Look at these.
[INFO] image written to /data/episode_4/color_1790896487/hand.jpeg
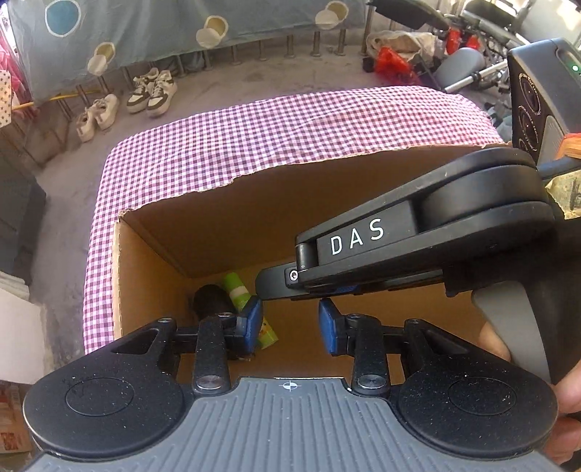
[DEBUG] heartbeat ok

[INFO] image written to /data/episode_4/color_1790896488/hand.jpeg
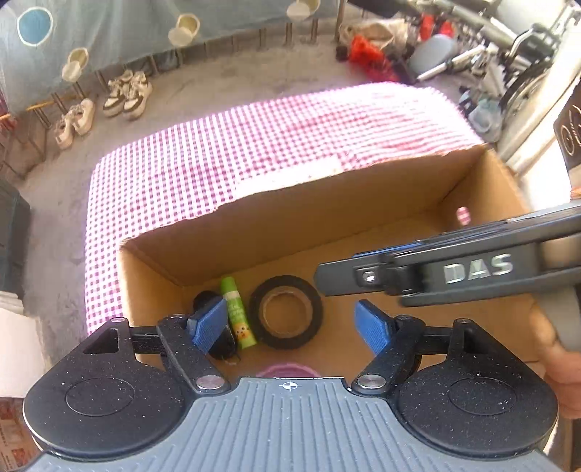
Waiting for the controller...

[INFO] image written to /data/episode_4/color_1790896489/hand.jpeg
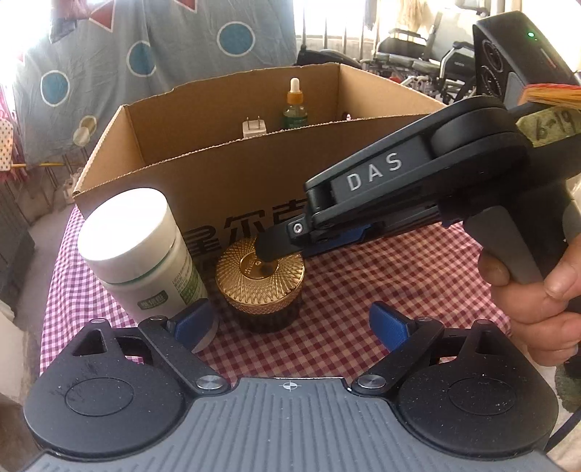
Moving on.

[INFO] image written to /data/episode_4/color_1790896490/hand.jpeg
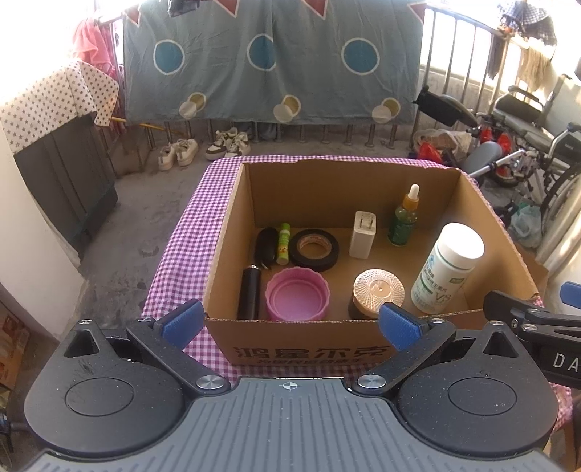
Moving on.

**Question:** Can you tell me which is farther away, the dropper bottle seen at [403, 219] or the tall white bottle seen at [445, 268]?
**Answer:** dropper bottle

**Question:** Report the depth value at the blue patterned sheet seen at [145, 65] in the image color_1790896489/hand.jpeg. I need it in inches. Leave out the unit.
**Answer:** 40.5

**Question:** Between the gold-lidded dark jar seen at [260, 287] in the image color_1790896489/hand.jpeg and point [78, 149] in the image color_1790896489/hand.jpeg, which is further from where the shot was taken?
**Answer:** point [78, 149] in the image color_1790896489/hand.jpeg

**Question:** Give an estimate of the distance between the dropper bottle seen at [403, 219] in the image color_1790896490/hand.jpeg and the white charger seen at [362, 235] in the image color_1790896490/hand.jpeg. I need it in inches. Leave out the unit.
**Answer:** 2.5

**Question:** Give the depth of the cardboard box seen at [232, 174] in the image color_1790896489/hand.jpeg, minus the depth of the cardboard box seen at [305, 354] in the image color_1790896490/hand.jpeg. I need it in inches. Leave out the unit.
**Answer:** -2.8

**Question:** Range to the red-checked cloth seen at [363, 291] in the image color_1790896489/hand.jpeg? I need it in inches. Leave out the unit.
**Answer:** 7.7

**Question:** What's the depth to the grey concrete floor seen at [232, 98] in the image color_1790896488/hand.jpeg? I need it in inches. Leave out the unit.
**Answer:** 39.1

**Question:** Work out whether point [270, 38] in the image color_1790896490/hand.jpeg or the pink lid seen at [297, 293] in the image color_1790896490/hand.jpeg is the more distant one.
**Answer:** point [270, 38] in the image color_1790896490/hand.jpeg

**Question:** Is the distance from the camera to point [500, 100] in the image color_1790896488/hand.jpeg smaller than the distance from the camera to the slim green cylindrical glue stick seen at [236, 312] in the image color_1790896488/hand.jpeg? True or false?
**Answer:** false

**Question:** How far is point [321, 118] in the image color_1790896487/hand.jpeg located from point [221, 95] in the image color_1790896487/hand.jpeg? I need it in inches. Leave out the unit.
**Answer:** 36.6

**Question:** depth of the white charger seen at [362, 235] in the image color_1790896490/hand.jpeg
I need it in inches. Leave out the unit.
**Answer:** 12.8

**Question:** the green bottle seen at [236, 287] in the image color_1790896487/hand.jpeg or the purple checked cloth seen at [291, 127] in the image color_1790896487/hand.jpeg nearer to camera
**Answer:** green bottle

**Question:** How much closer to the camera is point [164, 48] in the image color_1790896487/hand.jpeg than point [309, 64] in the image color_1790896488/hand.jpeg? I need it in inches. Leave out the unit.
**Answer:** 7.6

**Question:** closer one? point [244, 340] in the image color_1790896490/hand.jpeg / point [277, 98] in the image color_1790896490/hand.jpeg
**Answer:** point [244, 340] in the image color_1790896490/hand.jpeg

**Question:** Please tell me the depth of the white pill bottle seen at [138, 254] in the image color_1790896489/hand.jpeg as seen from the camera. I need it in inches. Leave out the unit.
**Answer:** 3.8

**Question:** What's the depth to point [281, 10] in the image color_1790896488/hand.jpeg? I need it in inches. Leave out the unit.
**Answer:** 37.2

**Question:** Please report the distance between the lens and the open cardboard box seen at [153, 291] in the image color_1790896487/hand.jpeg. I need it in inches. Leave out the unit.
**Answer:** 5.8

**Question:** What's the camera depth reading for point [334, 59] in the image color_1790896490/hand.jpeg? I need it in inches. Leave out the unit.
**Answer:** 46.0

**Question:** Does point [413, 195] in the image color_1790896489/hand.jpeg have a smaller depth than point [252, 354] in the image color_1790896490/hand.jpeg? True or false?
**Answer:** true

